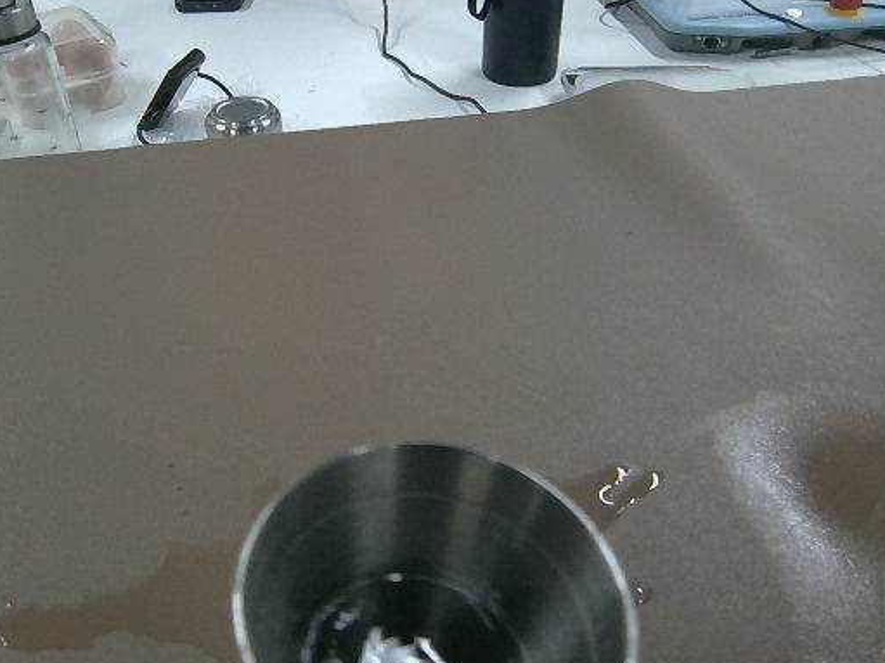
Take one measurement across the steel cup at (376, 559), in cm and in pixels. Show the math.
Real size ~ 9.2 cm
Edge pixels: (238, 559), (615, 559)
Size in the image = 615 - 238 = 377 px
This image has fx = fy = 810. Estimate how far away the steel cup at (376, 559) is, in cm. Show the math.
Depth = focal length * real size / size in the image = 810 * 9.2 / 377 = 19.8 cm
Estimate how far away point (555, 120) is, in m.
0.451
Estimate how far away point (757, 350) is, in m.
0.297
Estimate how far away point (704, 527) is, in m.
0.237
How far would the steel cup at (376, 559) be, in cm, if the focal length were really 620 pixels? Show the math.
Depth = focal length * real size / size in the image = 620 * 9.2 / 377 = 15.1 cm
